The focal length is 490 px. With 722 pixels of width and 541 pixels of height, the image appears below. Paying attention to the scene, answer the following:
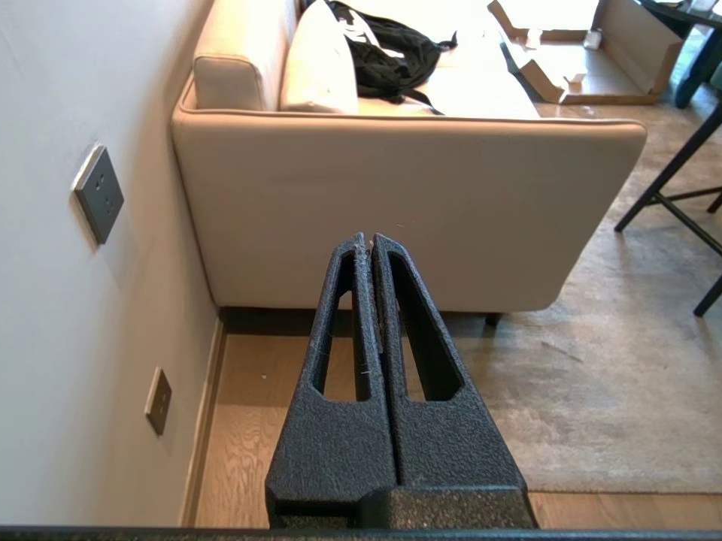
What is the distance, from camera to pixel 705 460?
3.930ft

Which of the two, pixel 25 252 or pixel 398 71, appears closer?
pixel 25 252

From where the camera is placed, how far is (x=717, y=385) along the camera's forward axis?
133.8 centimetres

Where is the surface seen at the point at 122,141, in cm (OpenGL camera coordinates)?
(-31.8, 17.2, -63.6)

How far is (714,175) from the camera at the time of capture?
6.519 feet

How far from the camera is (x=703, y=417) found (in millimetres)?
1274

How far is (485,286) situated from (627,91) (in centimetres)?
172.3

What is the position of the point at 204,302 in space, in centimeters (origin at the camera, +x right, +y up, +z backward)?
(-36.7, -7.6, -112.6)

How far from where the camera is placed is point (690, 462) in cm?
119.1

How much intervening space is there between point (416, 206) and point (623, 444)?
779 millimetres

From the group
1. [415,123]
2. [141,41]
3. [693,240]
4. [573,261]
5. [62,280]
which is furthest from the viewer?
[693,240]

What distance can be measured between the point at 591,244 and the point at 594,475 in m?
0.78

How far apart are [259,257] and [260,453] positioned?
17.86 inches

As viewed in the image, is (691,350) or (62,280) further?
(691,350)

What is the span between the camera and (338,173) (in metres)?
0.91

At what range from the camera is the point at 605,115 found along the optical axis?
221.9 centimetres

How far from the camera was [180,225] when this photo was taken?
2.991ft

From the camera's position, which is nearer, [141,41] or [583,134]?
[141,41]

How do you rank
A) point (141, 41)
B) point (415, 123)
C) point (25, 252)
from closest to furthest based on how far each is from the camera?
point (25, 252) < point (141, 41) < point (415, 123)

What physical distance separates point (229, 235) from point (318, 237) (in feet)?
0.61

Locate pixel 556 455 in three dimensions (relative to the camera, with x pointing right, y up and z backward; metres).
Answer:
(0.452, -0.434, -1.173)

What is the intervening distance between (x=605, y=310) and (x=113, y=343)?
1341mm

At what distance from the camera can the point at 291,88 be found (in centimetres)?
96.5
